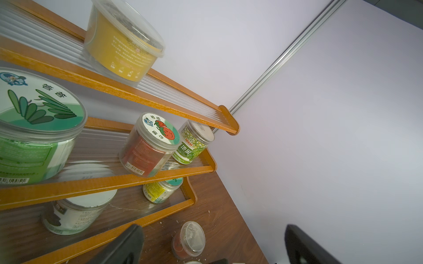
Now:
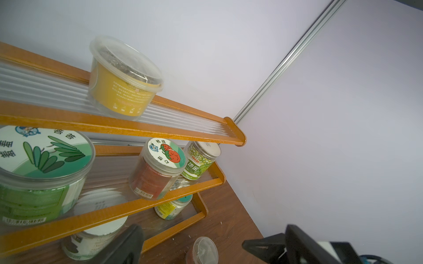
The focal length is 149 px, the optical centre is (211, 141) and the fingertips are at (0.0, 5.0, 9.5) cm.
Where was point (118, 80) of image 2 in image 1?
[118, 35]
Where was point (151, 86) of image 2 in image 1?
[153, 49]
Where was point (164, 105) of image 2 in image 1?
[162, 81]
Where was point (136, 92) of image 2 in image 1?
[137, 53]
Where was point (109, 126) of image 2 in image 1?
[106, 84]
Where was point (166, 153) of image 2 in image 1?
[161, 129]
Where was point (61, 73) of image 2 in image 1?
[55, 24]
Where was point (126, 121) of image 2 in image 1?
[123, 85]
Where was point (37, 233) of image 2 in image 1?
[18, 193]
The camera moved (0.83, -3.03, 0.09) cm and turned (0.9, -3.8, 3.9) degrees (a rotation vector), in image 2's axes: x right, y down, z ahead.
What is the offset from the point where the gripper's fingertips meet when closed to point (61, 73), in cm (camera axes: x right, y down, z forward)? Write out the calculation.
In image 1: (55, 24)
Lens distortion: small, but non-square pixels can throw off triangulation
Depth ≈ 16.9 cm
Right of the camera ≈ -17.1 cm
Down from the camera ≈ -7.3 cm
From the fingertips = (right, down, depth) − fingertips = (-17.1, -7.3, 16.9) − (0.0, 5.0, 9.5) = (-17.1, -12.3, 7.4) cm
Between the fingers? no
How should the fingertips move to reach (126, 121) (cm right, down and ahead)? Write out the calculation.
In image 1: (123, 85)
Lens distortion: small, but non-square pixels can throw off triangulation
Depth ≈ 18.3 cm
Right of the camera ≈ -10.5 cm
Down from the camera ≈ -2.3 cm
From the fingertips = (right, down, depth) − fingertips = (-10.5, -2.3, 18.3) − (0.0, 5.0, 9.5) = (-10.5, -7.3, 8.8) cm
Between the fingers? no
